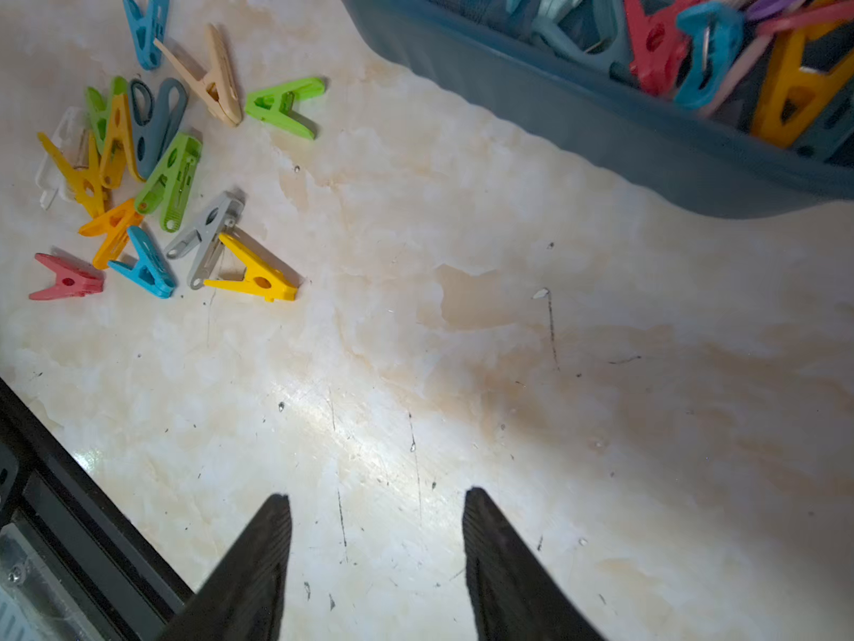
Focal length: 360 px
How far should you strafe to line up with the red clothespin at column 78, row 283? My estimate is 20.3 centimetres left.
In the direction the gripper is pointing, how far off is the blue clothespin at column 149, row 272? Roughly 15.5 centimetres.
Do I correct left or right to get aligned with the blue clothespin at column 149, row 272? From what I can see, left.
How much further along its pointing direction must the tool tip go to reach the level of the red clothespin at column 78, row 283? 15.9 centimetres along the approach axis.
